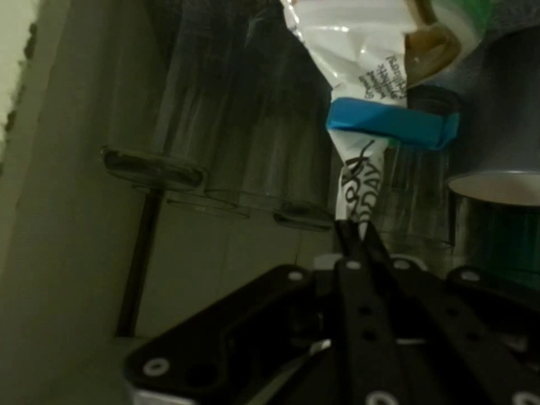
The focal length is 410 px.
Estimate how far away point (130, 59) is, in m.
0.279
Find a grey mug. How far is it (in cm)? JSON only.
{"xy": [532, 148], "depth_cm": 22.8}
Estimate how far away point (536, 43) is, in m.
0.251
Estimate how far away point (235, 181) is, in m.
0.284
